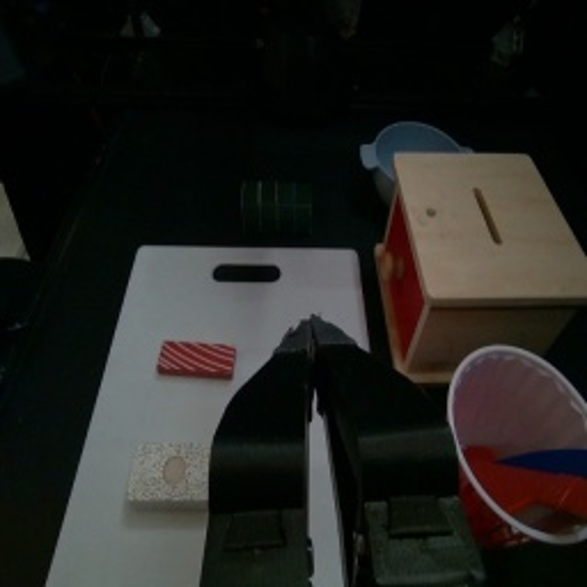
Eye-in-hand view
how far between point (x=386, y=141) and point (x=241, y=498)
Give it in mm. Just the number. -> 466
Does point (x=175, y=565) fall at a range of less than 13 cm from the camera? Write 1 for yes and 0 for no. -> 0
